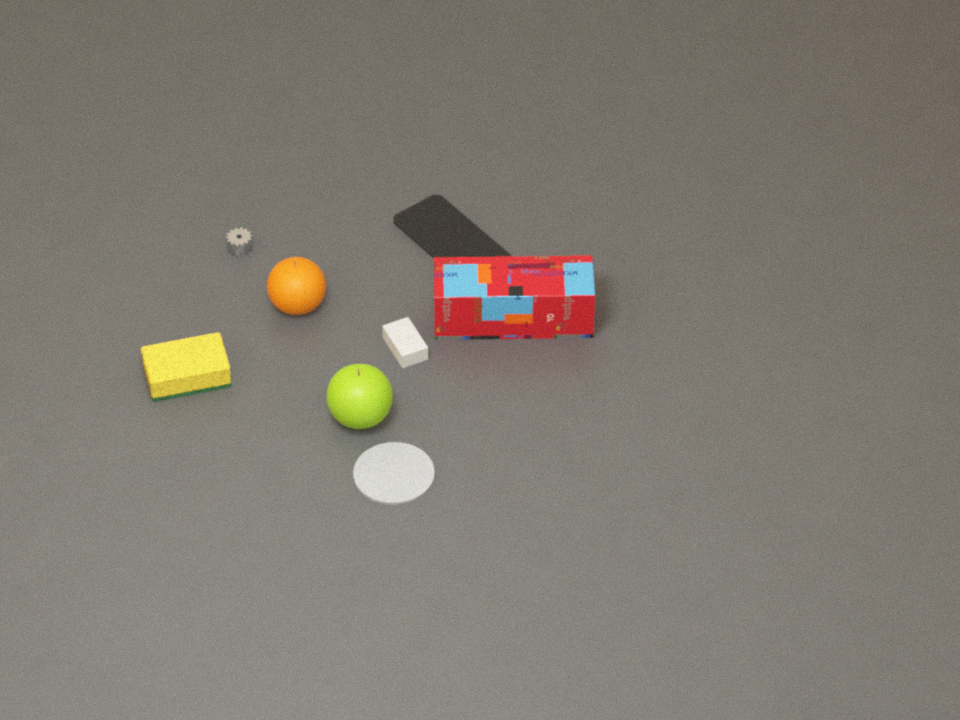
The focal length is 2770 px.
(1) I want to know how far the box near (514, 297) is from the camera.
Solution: About 3.36 m
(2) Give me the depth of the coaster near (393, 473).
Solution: About 3.25 m
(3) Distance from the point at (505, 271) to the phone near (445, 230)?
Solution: About 0.17 m
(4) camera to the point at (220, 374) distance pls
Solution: About 3.33 m
